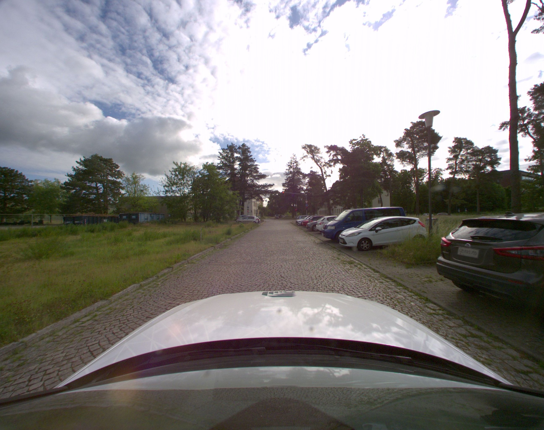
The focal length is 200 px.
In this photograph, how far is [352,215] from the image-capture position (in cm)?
1315

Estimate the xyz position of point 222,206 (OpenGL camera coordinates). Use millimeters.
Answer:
(-8600, 1171, -32652)

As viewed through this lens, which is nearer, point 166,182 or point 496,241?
point 496,241

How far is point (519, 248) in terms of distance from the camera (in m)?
2.87

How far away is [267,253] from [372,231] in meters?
4.81

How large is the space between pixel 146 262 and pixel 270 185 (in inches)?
1962

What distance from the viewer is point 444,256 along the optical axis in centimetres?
399

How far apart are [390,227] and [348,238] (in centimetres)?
190

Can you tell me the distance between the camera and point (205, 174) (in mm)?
35770

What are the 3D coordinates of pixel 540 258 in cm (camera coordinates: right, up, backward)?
(358, -60, -275)

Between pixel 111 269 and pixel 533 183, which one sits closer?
pixel 111 269

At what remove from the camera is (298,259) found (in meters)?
7.11

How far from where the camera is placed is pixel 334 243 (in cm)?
1139

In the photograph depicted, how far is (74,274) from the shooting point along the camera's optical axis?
5.31 meters

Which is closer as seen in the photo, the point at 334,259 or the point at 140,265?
the point at 140,265

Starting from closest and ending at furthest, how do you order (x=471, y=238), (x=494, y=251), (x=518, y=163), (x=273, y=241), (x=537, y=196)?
(x=494, y=251) < (x=471, y=238) < (x=273, y=241) < (x=518, y=163) < (x=537, y=196)

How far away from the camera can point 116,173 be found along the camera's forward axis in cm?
5919

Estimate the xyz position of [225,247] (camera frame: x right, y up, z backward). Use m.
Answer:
(-2.60, -1.73, -10.54)

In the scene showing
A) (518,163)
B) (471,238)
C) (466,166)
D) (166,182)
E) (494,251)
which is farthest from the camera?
(466,166)

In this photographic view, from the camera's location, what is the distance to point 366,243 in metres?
9.07

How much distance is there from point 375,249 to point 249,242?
6478 mm

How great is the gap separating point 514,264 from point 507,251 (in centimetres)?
18

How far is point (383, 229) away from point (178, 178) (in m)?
31.3
